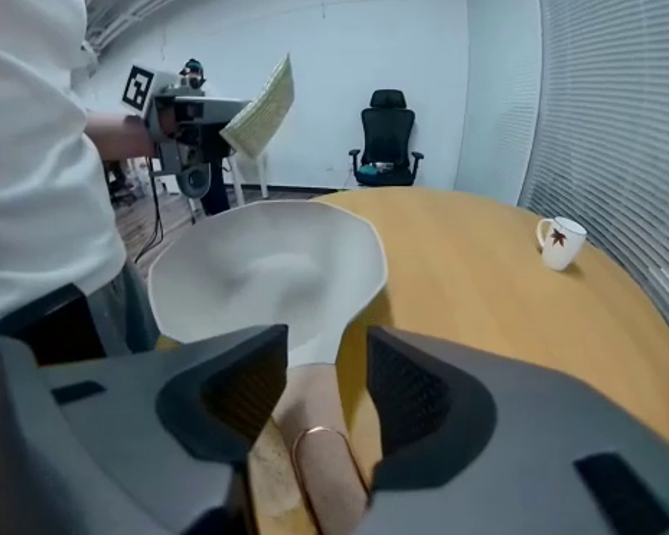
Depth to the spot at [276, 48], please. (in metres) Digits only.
1.61
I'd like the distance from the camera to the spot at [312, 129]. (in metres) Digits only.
2.16
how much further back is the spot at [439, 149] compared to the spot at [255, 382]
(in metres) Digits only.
1.82
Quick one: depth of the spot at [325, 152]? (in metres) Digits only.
2.30
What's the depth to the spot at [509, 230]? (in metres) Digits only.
0.47
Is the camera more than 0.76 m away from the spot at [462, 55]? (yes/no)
Yes.
